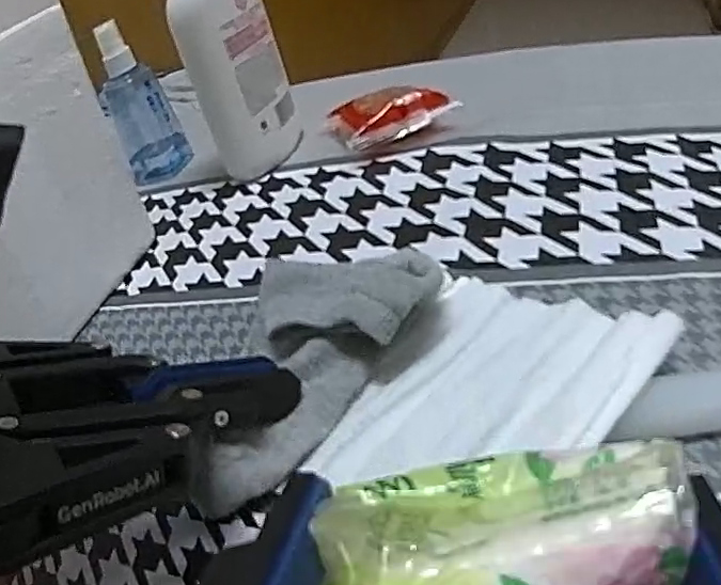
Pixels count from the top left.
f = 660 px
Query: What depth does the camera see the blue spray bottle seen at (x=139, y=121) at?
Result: Around 46.5 centimetres
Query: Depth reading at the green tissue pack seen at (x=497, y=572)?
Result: Around 9.6 centimetres
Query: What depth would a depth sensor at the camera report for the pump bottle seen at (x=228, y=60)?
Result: Around 38.1 centimetres
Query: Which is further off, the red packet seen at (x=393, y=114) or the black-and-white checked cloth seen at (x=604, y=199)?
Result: The red packet
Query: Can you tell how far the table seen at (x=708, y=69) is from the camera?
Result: Around 38.0 centimetres
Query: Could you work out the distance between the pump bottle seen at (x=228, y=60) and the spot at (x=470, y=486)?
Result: Around 33.7 centimetres
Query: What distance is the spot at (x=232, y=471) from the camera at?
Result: Around 21.5 centimetres
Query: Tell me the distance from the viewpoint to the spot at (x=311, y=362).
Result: Around 24.5 centimetres
